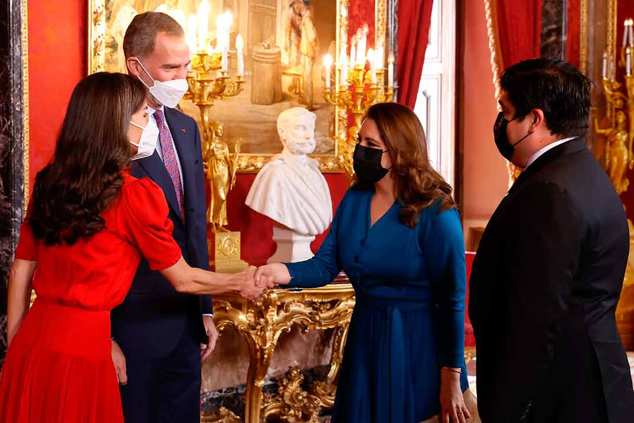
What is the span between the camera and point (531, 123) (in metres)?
2.11

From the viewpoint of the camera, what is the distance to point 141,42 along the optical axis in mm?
2939

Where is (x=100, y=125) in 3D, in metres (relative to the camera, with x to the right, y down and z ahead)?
(-0.64, -0.25, 2.32)

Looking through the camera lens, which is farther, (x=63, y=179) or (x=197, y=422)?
(x=197, y=422)

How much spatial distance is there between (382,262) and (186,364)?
31.4 inches

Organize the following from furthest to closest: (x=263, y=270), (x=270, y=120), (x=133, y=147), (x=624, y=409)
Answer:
(x=270, y=120)
(x=263, y=270)
(x=133, y=147)
(x=624, y=409)

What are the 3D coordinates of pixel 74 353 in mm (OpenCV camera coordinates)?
(-700, 409, 2283)

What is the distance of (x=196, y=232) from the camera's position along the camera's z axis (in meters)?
2.92

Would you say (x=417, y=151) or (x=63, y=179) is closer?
(x=63, y=179)

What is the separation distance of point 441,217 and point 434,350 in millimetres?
453

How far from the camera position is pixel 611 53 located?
6.67 metres

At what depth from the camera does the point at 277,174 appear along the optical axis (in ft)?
14.7

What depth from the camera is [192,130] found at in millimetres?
3051

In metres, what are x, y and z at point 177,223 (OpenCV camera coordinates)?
(-0.50, 0.04, 2.86)

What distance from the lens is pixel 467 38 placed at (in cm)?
741

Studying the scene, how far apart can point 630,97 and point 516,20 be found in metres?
1.12

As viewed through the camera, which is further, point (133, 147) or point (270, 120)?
point (270, 120)

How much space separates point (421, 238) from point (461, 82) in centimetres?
507

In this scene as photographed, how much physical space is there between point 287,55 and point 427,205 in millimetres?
2668

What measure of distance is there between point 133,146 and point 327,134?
300 centimetres

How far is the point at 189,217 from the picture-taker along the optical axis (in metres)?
2.89

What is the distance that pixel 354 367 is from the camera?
271 cm

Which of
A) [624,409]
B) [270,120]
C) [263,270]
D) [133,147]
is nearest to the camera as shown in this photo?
[624,409]
